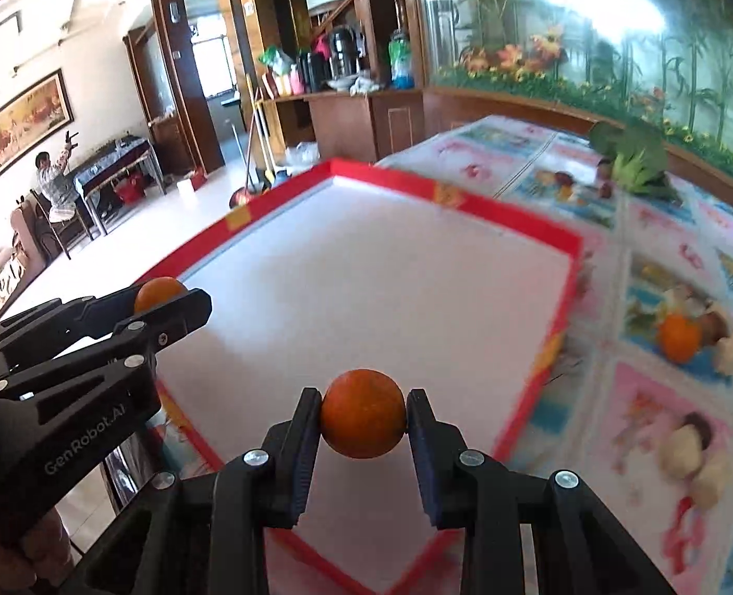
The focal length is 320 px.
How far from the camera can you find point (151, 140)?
3324 millimetres

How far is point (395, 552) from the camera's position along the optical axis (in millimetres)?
99

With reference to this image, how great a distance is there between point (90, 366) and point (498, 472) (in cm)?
12.6

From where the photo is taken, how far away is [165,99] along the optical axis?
2919 millimetres

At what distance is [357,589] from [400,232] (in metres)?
0.237

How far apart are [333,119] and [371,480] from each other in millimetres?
1666

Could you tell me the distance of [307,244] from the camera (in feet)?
0.828

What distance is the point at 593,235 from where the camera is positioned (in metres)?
0.248

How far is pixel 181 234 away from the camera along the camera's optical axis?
2.066m

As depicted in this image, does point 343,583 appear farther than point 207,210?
No

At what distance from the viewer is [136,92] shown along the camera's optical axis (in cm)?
300.1

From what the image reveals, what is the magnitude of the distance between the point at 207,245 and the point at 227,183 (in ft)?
9.634

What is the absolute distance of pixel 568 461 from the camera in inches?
4.60

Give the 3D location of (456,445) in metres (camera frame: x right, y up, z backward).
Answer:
(0.026, -0.041, -0.081)

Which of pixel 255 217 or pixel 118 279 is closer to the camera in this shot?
pixel 255 217

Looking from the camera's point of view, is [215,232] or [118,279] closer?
[215,232]

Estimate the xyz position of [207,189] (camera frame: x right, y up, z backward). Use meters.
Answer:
(-1.531, 1.067, -2.727)

